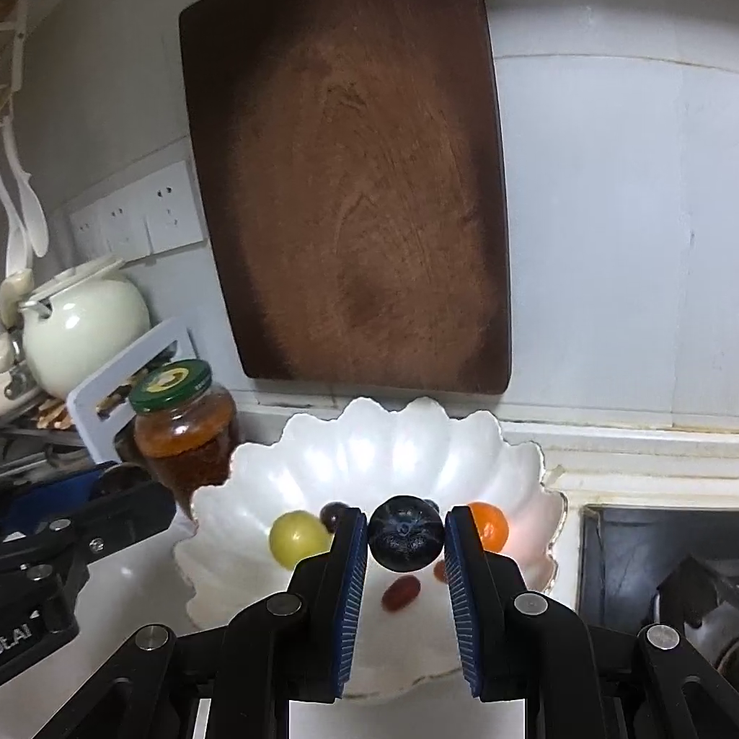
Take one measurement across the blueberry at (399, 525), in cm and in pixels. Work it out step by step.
True span: about 2.2 cm
Endpoints: (384, 502), (426, 565)
Apparent span = sqrt((426 - 384)^2 + (565 - 502)^2) = 76 px
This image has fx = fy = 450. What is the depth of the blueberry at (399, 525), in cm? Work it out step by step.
Distance from the camera = focal length * true span / apparent span = 450 * 2.2 / 76 = 13.0 cm
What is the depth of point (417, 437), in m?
0.407
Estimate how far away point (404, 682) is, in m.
0.198
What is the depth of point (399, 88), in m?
0.253
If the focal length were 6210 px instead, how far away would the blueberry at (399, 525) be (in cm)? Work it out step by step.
Distance from the camera = focal length * true span / apparent span = 6210 * 2.2 / 76 = 179.8 cm
